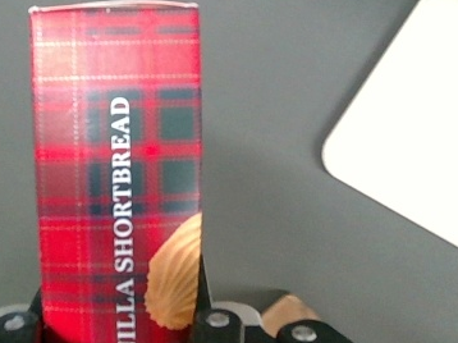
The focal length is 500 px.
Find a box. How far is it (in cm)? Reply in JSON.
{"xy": [115, 64], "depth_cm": 11.7}
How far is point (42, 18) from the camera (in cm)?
11.6
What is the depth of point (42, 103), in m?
0.12
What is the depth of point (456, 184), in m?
0.58
